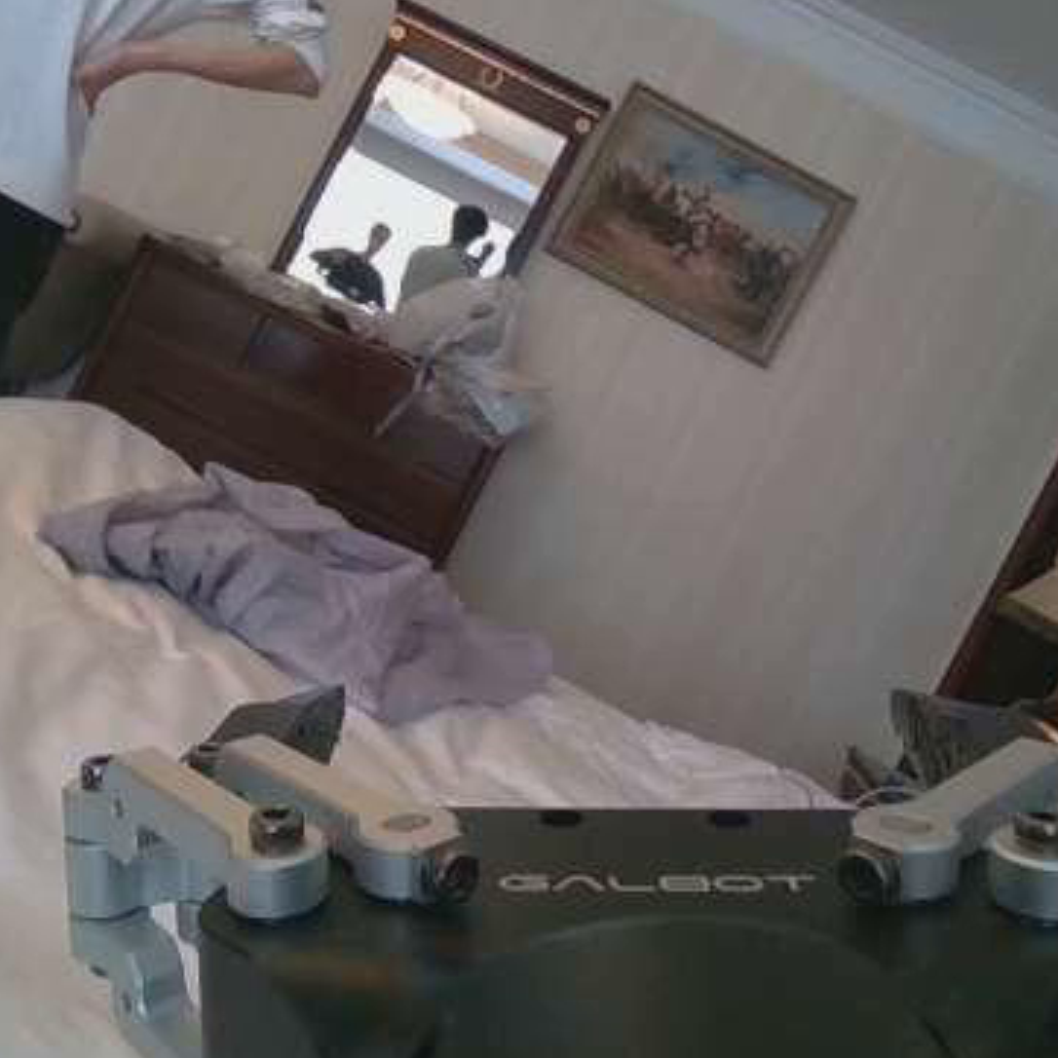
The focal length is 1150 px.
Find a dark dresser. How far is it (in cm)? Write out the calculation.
Pixel: (270, 398)
Opposite edges: (109, 315), (475, 498)
Size in pixels = sqrt((475 - 109)^2 + (498 - 315)^2) = 409 px
Physical size: about 113.2 cm
Depth = focal length * physical size / size in pixels = 1150 * 113.2 / 409 = 318.3 cm
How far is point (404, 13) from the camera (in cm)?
354.6
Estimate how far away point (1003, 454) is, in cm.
361.3
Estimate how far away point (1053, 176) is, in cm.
359.8
